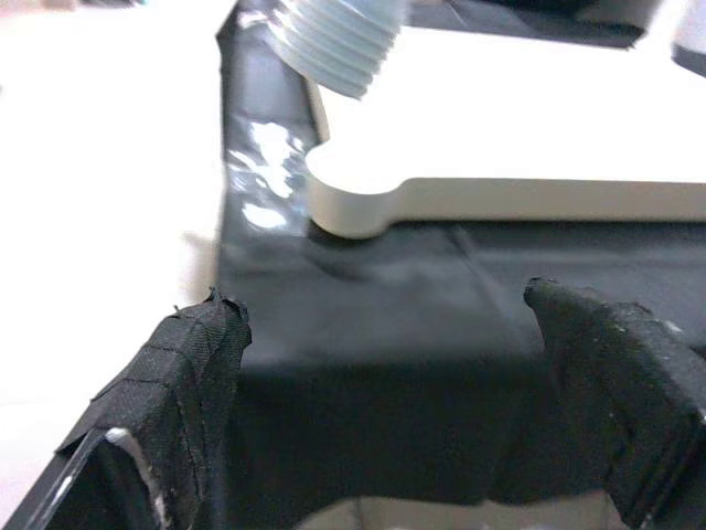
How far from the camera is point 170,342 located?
7.5 cm

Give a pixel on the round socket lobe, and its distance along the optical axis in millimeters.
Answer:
(348, 203), 256 millimeters

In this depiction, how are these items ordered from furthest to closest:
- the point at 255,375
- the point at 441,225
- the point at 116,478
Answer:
the point at 441,225 > the point at 255,375 > the point at 116,478

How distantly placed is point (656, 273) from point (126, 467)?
30.4 centimetres

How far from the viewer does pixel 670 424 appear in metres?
0.062

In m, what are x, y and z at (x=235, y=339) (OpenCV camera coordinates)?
(-0.025, 0.015, 0.092)

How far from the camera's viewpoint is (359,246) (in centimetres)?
26.7

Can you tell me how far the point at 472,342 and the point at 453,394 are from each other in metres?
0.032

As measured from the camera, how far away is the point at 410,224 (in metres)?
0.285

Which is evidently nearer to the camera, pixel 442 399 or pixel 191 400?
pixel 191 400

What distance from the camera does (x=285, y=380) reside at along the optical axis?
0.204 m

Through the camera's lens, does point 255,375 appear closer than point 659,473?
No

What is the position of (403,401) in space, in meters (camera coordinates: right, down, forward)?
(0.022, 0.064, 0.212)

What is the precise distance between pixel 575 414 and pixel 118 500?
8.0 centimetres

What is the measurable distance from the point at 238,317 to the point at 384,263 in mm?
171

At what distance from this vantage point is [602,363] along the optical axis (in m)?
0.076

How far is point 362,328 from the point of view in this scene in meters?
0.231

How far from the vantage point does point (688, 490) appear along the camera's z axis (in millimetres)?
63
